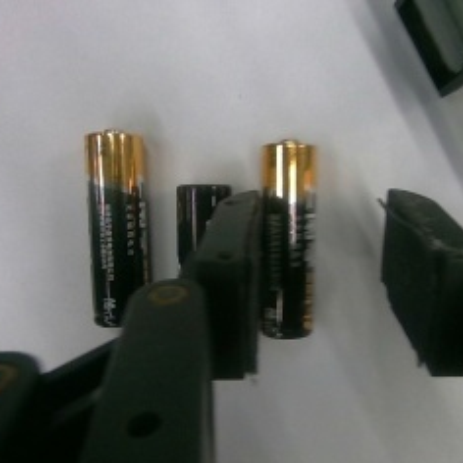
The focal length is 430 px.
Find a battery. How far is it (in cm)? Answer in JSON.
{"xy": [114, 148], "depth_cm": 10.3}
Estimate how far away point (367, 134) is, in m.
0.114
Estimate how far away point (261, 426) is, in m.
0.123
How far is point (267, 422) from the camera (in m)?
0.122
